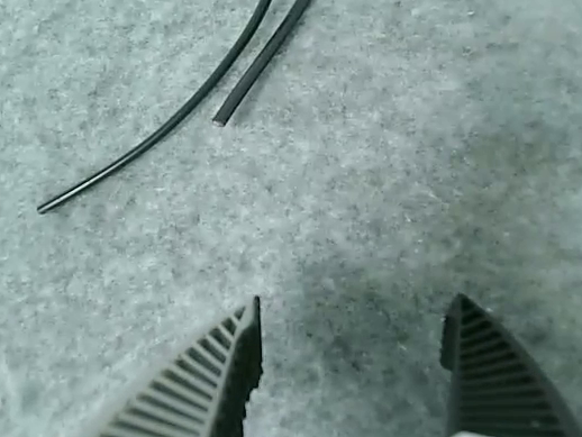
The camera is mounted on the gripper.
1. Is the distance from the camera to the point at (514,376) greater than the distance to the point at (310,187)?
No.
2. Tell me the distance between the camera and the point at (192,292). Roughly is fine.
163 millimetres.
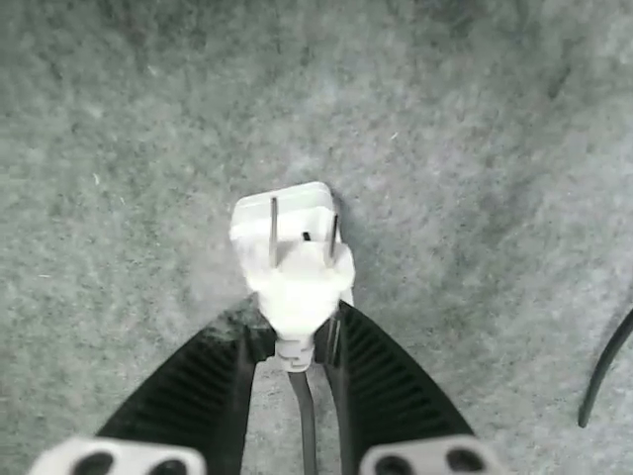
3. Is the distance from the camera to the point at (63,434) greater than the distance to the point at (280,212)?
Yes.
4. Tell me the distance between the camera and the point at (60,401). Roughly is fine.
175 millimetres.
